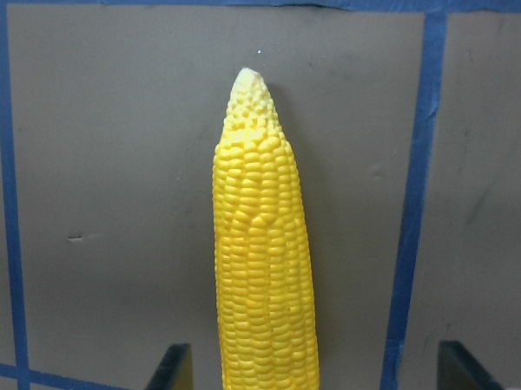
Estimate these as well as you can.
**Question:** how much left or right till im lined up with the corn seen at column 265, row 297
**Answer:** Left 0.8 inches

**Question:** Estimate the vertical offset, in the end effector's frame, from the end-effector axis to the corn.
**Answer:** Up 0.6 inches

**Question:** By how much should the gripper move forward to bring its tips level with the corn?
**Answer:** 0.8 inches

